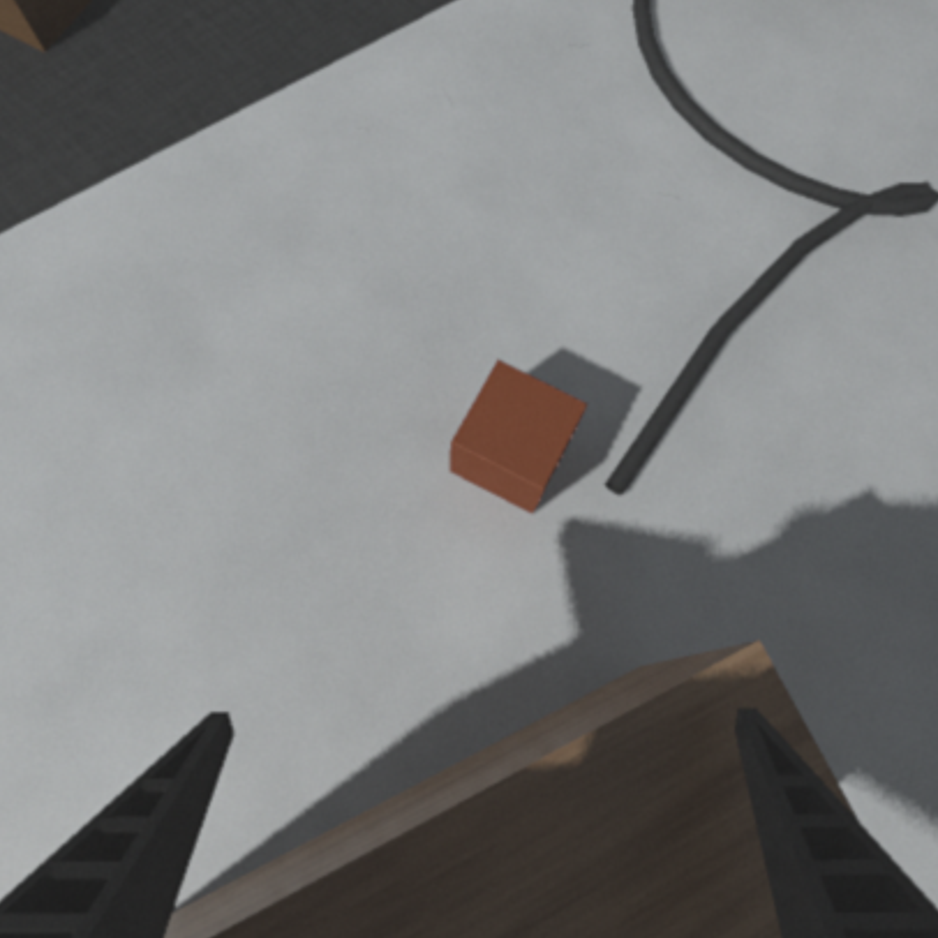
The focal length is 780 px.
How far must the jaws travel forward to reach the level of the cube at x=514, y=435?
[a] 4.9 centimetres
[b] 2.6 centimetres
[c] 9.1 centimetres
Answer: c
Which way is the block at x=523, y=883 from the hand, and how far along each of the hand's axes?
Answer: 0.6 centimetres to the right; 2.0 centimetres down; 1.3 centimetres back
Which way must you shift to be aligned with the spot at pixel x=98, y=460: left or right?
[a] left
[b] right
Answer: a
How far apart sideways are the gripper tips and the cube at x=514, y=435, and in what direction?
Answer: 0.2 centimetres to the right
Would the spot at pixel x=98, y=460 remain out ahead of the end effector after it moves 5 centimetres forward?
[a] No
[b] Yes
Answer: b
